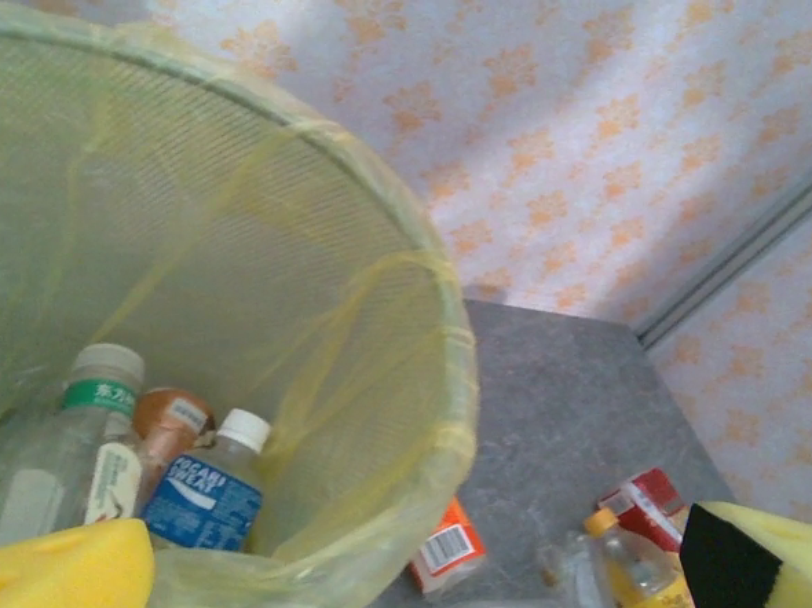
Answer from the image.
How far off are the gripper fingertips from the barcode near 446,546 (cm)? -> ~34.2 centimetres
How far off are the gripper fingertips from the Pocari Sweat bottle near 204,505 (cm)? -> ~26.0 centimetres
How far off are the gripper fingertips from the bin near 171,209 (cm)? -> ~26.4 centimetres
